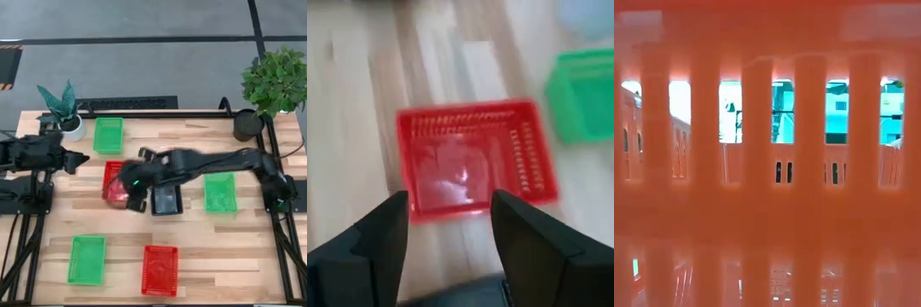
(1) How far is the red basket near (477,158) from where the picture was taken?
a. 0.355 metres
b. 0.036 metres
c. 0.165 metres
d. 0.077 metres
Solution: a. 0.355 metres
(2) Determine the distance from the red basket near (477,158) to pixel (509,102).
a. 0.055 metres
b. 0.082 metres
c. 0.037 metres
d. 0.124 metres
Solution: b. 0.082 metres
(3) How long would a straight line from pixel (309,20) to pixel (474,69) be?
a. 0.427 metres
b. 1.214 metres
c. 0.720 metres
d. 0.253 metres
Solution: d. 0.253 metres
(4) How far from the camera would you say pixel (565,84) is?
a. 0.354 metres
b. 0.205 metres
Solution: a. 0.354 metres
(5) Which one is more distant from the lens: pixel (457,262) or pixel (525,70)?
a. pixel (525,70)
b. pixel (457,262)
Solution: a. pixel (525,70)
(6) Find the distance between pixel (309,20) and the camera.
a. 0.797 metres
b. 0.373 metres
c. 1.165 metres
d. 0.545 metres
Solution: b. 0.373 metres
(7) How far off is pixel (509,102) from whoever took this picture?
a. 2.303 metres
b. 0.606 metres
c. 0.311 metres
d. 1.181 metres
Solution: c. 0.311 metres
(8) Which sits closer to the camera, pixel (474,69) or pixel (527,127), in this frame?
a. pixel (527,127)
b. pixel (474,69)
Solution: a. pixel (527,127)
